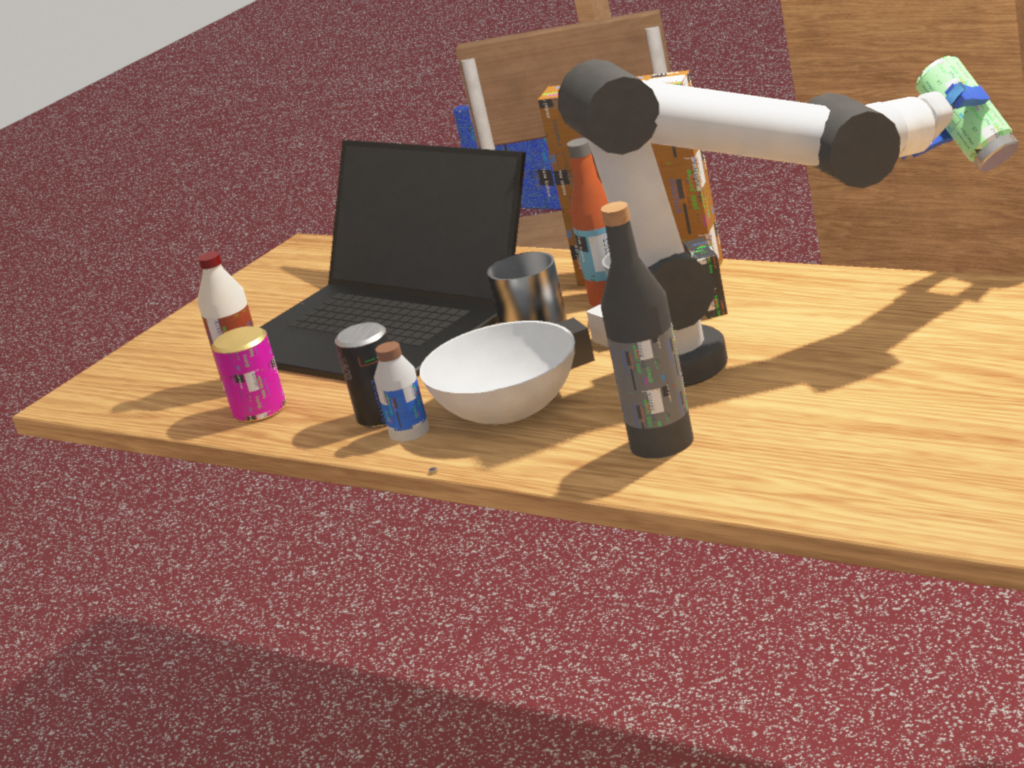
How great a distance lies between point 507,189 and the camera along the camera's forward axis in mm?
2796

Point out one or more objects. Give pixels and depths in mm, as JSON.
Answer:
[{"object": "bottle", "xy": [399, 394], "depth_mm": 2481}, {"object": "can", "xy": [362, 370], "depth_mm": 2521}]

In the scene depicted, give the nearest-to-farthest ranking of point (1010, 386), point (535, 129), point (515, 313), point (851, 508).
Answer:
point (851, 508) < point (1010, 386) < point (515, 313) < point (535, 129)

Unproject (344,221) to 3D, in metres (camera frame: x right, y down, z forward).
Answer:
(-0.251, -0.243, 3.001)

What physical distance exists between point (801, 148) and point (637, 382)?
0.35m

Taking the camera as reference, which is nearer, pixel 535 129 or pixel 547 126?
pixel 547 126

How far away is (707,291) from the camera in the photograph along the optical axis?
2.45m

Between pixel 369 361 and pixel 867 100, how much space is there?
142.3 centimetres

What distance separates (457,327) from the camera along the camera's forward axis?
276.8cm

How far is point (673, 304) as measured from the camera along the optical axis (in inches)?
96.00

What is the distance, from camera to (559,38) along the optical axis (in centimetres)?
403.2

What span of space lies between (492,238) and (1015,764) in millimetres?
1119

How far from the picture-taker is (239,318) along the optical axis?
2.71 metres

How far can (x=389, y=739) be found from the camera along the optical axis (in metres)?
3.42

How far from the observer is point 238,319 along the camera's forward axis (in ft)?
8.89

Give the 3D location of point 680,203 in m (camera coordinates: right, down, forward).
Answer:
(0.230, -0.246, 2.735)

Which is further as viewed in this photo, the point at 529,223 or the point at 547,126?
the point at 529,223

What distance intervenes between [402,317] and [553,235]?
4.239ft
